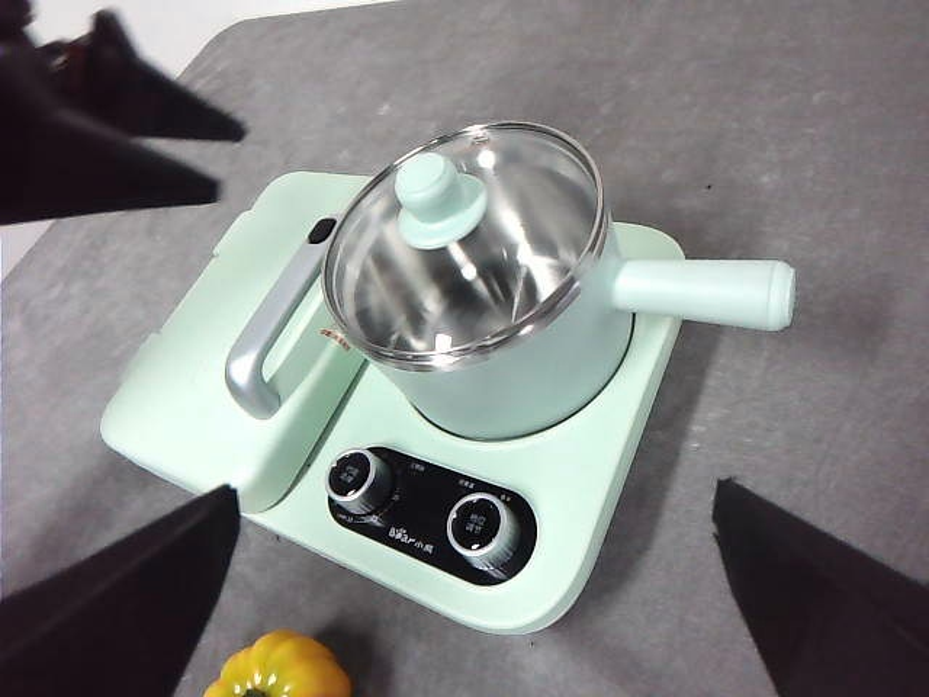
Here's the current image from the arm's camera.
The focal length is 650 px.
**Question:** If y counts upward from the bottom of the image, does min(y of the chrome handle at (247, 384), y of the pumpkin) equal the y of the chrome handle?
**Answer:** No.

**Question:** Starting your eye at the pumpkin in the image and moving it to the lid, does your gaze move left or right?
**Answer:** Right.

**Question:** Suppose the chrome handle is moved to where the lid now sits. Which way does it go in the image, left or right?
**Answer:** Right.

**Question:** If a tag for the gripper must sit beside it facing away from the chrome handle, should it go on the gripper's left or right side?
**Answer:** Right.

**Question:** Is the pixel column number of the pumpkin higher than that of the image's centre column?
**Answer:** No.

